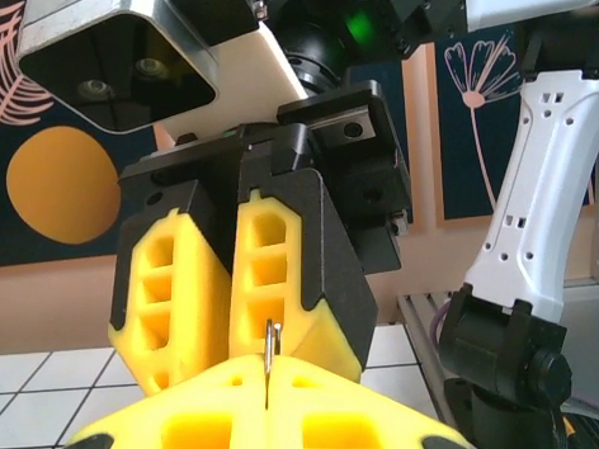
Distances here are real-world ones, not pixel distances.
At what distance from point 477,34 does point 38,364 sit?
737 millimetres

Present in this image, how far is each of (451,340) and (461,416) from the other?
126 millimetres

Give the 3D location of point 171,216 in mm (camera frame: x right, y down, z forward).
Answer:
(-39, -3, 150)

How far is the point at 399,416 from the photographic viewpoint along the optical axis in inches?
2.82

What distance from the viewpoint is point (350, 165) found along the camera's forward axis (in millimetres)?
171

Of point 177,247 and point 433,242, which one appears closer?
point 177,247

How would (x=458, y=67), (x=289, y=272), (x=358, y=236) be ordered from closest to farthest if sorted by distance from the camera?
(x=289, y=272) < (x=358, y=236) < (x=458, y=67)

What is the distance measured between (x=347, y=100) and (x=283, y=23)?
0.273ft

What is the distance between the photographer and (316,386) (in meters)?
0.081

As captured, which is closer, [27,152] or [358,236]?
[358,236]

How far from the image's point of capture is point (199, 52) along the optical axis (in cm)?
13.1

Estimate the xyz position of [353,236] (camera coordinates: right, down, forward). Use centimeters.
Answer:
(1.9, 0.4, 18.2)

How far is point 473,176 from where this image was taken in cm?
70.7

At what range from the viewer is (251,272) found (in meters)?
0.132

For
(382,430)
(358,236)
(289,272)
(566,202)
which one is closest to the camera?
(382,430)

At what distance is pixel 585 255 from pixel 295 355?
734mm

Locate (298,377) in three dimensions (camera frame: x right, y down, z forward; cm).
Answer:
(0.0, 2.5, 8.4)

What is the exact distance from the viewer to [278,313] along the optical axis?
126 millimetres

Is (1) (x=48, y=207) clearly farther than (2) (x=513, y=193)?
Yes

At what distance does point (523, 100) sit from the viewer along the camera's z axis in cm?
42.3

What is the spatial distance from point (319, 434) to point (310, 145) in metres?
0.097

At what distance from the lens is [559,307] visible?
0.401 meters

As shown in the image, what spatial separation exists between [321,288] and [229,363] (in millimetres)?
38
